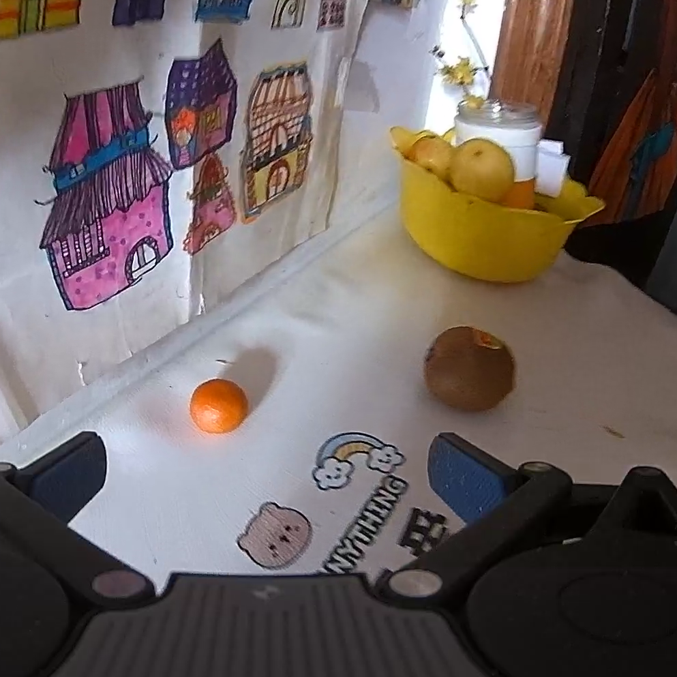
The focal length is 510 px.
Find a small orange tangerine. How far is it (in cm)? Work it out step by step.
Location: (219, 405)
Endpoints: (189, 406), (249, 406)
Apparent size = 249 - 189 = 60 px
Physical size ≈ 3.5 cm
Depth = focal length × physical size / apparent size = 510 × 3.5 / 60 = 29.8 cm
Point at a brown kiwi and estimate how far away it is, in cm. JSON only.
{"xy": [469, 369], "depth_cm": 30.1}
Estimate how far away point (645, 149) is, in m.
0.796
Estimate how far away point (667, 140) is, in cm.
84.1
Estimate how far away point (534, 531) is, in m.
0.074
